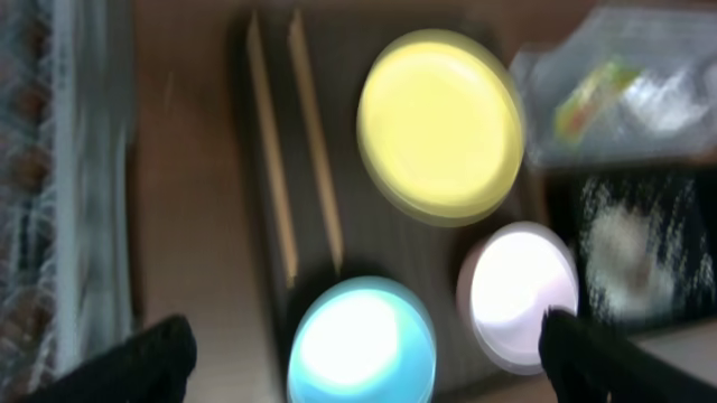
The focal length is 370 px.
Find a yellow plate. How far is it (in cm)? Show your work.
Location: (439, 121)
Endpoints: (440, 30), (440, 223)
Apparent size = 223 - 30 = 193 px
Actual size ≈ 21.6 cm
Distance from the camera = focal length · actual size / apparent size = 370 · 21.6 / 193 = 41.4 cm
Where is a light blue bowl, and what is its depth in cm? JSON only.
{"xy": [362, 359], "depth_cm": 32.5}
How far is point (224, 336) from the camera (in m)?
0.30
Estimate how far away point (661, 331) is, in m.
0.43
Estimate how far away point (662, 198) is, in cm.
47.1
